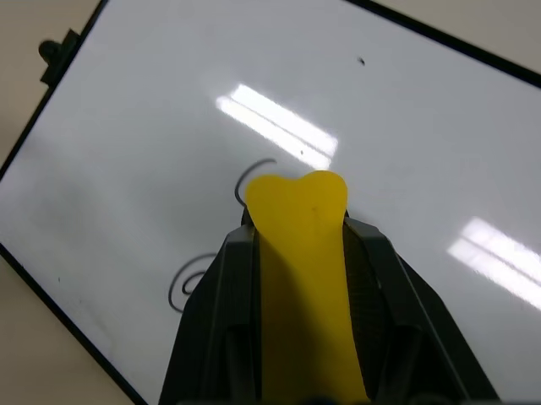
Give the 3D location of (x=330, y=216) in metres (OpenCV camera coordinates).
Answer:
(0.018, 0.004, 0.095)

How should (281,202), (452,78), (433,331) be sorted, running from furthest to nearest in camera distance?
(452,78) → (281,202) → (433,331)

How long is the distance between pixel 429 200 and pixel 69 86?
0.185 metres

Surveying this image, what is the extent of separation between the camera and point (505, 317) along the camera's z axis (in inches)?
4.68

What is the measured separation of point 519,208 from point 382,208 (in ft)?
0.159

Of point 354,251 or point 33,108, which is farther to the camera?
point 33,108

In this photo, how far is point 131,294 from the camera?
0.509 feet

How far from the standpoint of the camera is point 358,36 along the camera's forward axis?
14.2 cm

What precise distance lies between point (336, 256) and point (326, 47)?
0.323 feet

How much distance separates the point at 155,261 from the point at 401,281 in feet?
0.379

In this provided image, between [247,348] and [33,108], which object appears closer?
[247,348]

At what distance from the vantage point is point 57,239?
0.553 feet

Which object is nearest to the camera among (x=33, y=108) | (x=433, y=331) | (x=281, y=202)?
(x=433, y=331)

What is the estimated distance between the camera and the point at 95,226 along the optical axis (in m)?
0.163

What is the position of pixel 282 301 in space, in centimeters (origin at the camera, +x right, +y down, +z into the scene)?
(0.4, 2.7, 9.0)

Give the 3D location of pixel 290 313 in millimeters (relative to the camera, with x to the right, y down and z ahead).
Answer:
(6, 30, 90)

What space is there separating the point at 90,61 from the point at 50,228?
90 mm

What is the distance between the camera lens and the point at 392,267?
7.2cm

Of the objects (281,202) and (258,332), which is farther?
(281,202)

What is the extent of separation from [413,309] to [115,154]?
150 millimetres

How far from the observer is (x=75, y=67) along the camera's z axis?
0.175 meters

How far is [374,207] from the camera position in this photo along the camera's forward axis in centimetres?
13.3

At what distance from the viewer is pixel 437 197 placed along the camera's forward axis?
0.128 meters
